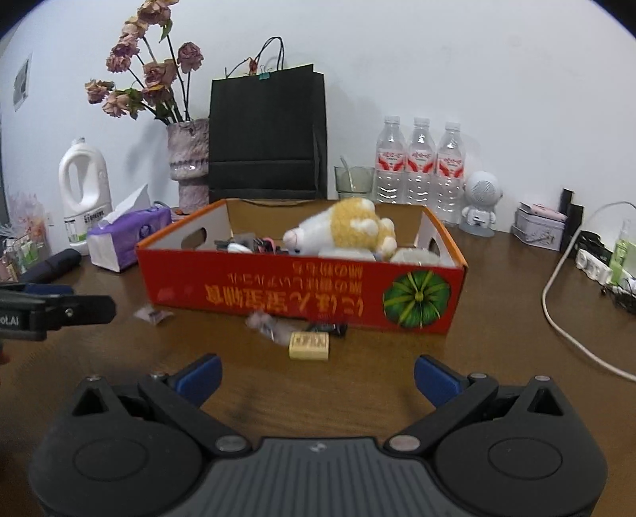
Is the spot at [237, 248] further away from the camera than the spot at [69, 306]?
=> Yes.
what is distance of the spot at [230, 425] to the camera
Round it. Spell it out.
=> Eighteen centimetres.
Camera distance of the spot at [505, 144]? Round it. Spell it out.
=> Fifty centimetres.
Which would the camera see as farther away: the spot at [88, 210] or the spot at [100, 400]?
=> The spot at [88, 210].
